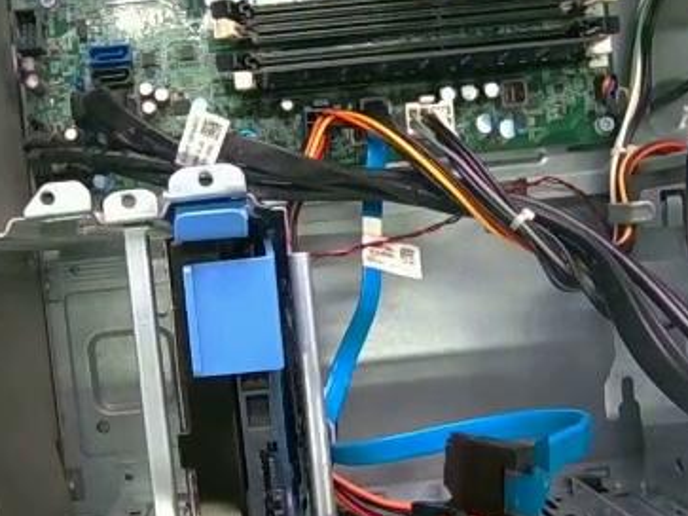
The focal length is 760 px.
Query: Determine whether the spot at pixel (x=351, y=306) is positioned at a distance of less than 20 cm from the camera.
Result: No.
Query: Is the spot at pixel (x=52, y=262) more in the foreground than the disk at (x=226, y=310)?
Result: No.
Query: For this image, determine the depth of the spot at pixel (x=18, y=420). Roughly is fine.
Result: Looks like 24 cm.
Query: how far apart the spot at pixel (x=351, y=306) and the disk at (x=226, y=310)
Roughly is fine.
Result: Close to 17 cm.
